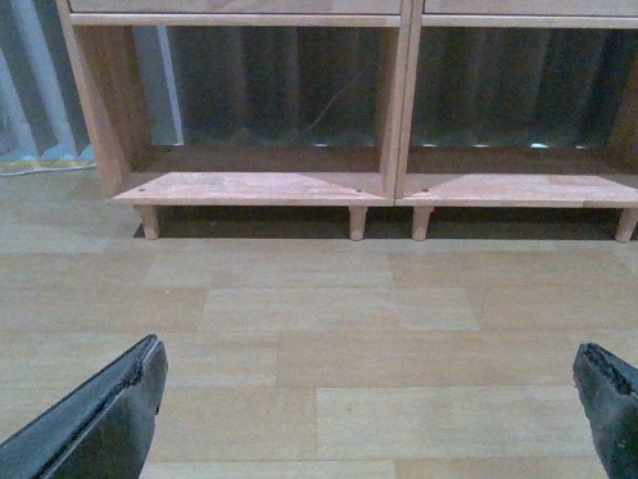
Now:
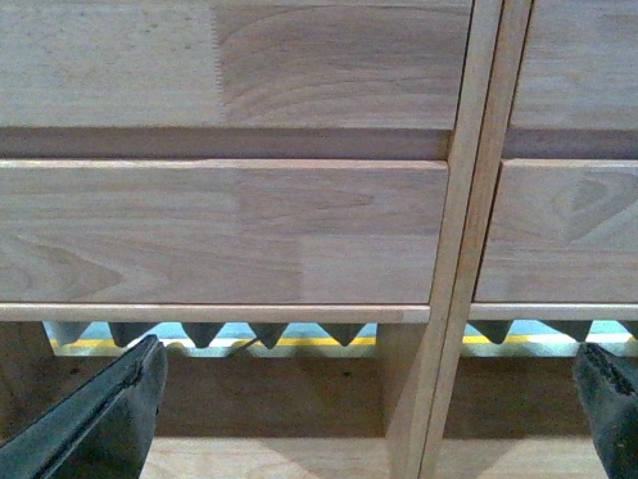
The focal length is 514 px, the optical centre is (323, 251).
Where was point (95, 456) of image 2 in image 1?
on the gripper
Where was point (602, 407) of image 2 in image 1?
on the gripper
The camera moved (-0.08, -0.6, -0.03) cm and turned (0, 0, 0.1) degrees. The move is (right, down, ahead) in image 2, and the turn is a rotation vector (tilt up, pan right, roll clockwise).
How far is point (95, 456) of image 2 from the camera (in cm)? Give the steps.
Same point in image 1: it moves with the camera, so can't triangulate
Depth ≈ 7.6 cm
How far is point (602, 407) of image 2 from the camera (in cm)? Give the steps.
Same point in image 1: it moves with the camera, so can't triangulate
Depth ≈ 9.2 cm
